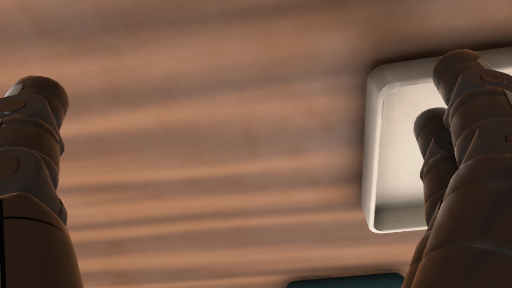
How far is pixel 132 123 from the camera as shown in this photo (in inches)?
7.11

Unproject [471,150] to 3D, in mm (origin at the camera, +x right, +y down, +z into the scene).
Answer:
(47, 1, 74)

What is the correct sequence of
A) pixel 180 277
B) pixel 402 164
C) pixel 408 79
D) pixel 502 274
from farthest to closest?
pixel 180 277, pixel 402 164, pixel 408 79, pixel 502 274

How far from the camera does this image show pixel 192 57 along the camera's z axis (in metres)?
0.159

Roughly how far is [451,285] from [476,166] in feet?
0.102

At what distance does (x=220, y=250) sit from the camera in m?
0.246

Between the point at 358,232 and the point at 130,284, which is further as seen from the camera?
the point at 130,284

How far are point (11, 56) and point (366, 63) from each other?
0.546 ft

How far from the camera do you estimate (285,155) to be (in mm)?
193

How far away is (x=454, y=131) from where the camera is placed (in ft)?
0.293

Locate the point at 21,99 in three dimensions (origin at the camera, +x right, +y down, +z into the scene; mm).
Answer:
(-74, -14, 106)

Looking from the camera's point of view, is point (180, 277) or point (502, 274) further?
point (180, 277)

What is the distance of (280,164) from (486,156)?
0.133 meters

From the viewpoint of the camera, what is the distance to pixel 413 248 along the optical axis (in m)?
0.244

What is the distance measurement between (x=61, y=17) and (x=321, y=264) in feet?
0.741

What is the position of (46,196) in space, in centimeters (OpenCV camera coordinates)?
(-5.0, 1.3, 8.1)

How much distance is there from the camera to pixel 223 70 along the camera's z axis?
0.533 ft

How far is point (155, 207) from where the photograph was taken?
219mm

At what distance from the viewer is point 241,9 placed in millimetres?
146

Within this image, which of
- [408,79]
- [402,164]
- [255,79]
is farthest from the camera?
[402,164]

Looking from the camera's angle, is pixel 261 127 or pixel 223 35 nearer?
pixel 223 35

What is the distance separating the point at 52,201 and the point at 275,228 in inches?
6.54

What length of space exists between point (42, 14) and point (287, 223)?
0.178 metres
